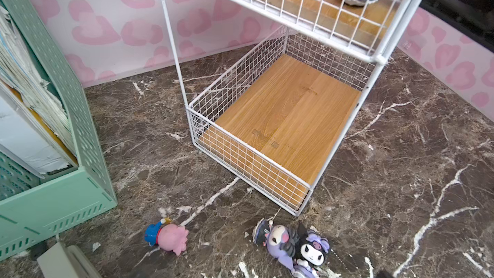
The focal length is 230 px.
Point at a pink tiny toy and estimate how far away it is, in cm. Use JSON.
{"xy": [166, 235], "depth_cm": 28.0}
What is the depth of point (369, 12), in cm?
14.4
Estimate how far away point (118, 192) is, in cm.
32.9
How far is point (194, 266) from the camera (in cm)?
28.8
